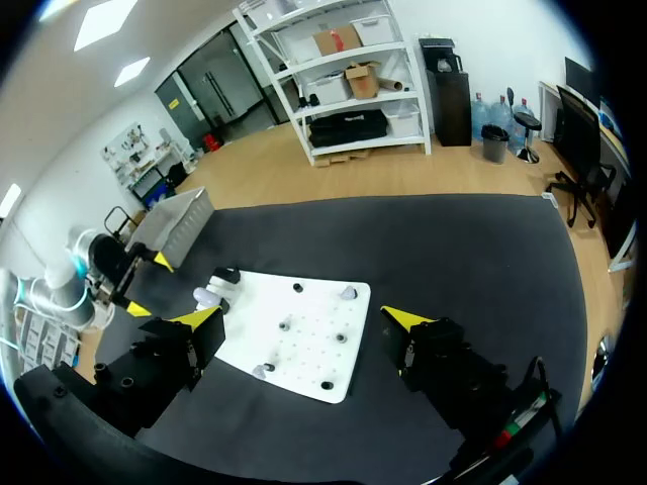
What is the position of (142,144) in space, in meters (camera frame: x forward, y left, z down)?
(2.851, 3.180, -1.732)

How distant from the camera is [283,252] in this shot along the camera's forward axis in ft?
1.245

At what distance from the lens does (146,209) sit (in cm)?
305.6

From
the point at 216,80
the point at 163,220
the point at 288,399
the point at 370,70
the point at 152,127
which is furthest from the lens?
the point at 152,127

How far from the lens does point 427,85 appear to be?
1388 millimetres

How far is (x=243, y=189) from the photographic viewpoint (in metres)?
2.294

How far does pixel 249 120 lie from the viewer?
11.710 feet

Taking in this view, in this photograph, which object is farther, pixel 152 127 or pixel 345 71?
pixel 152 127

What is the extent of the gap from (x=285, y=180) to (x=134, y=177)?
308.7cm

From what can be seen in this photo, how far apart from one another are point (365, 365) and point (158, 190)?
413.0 cm

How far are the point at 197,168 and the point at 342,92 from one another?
362.3cm

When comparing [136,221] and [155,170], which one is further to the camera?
[155,170]

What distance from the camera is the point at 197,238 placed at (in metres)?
0.530

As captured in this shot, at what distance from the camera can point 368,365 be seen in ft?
0.681

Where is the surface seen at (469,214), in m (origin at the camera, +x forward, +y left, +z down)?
(0.277, -0.260, -0.035)

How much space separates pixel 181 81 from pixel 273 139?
2.362 m

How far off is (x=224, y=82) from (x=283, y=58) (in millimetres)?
2121

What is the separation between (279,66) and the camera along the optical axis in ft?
7.494

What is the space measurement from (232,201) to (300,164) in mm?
851

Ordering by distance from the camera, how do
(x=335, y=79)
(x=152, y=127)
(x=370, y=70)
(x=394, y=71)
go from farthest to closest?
(x=152, y=127) → (x=394, y=71) → (x=335, y=79) → (x=370, y=70)

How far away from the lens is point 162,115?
3105 millimetres

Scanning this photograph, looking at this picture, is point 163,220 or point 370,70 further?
point 370,70

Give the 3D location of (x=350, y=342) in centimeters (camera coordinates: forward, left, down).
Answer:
(23.1, -4.8, 12.7)
